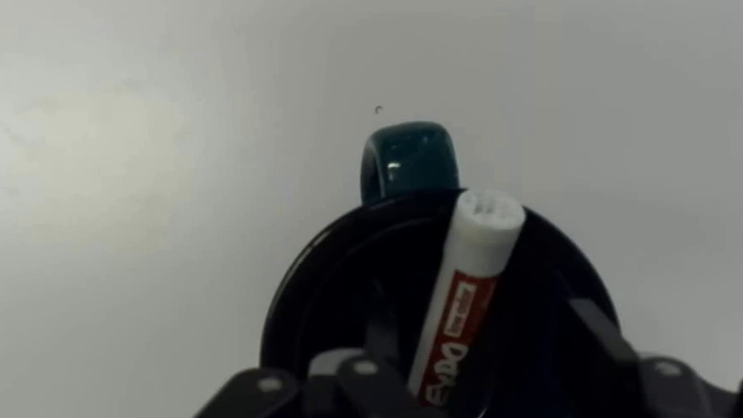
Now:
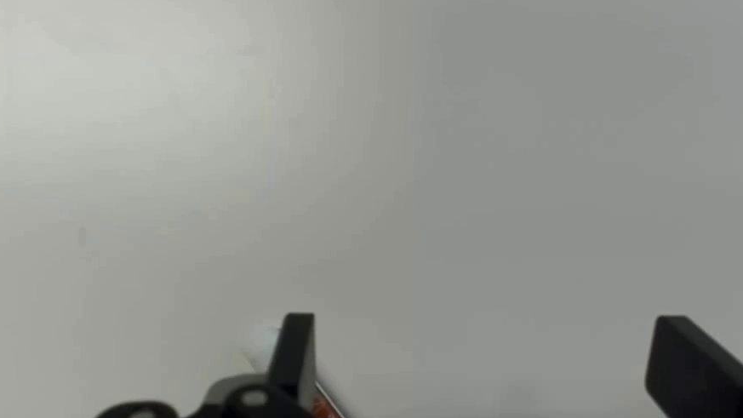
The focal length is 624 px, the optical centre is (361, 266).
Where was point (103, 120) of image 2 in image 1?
out of view
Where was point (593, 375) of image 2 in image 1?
[641, 30]
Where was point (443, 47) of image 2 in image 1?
out of view
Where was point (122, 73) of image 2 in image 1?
out of view
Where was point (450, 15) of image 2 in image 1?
out of view
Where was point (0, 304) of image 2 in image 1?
[46, 20]
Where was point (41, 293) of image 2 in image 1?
[89, 5]
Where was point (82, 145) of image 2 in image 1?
out of view
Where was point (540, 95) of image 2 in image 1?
out of view
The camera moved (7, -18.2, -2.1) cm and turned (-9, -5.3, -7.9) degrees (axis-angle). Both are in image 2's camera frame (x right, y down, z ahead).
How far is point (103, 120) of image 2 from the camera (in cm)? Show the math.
In image 1: out of view, so can't triangulate
Estimated depth ≈ 27.7 cm
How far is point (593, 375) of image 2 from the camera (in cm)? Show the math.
In image 1: (641, 30)
Lens distortion: small
Corrected for the turn = (641, 30) rotated by (9, 5.3, 7.9) degrees = (779, -54)
Shift in y = -54 − 375 = -429 px
Pixels from centre = -54 − 266 = -320 px
Depth = (focal length × move down − pixels from centre × move ahead) ÷ shift = (624 × (-18.2) − (-320) × (-2.1)) ÷ (-429) = (-11356.8 − 672) ÷ (-429) = -12028.8 ÷ (-429) = 28.0 cm
